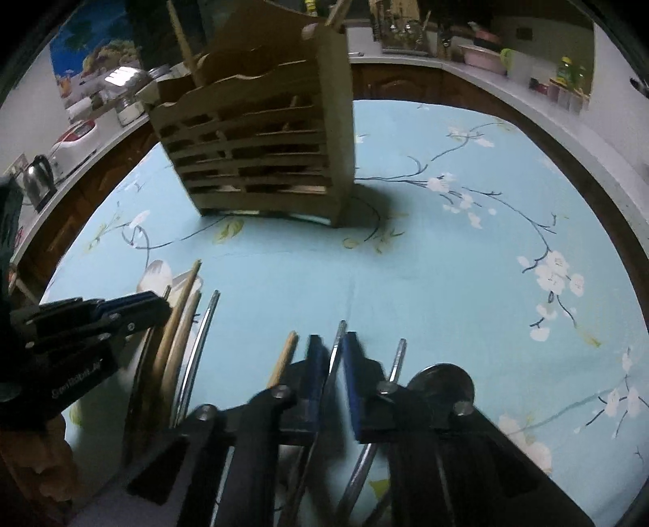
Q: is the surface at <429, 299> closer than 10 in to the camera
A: yes
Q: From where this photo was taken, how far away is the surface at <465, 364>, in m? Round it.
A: It's roughly 0.11 m from the lens.
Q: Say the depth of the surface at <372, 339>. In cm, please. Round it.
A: That's 13 cm.
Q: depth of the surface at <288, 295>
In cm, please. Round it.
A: Roughly 15 cm from the viewpoint.
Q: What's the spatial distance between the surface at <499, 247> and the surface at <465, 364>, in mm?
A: It's about 94 mm.
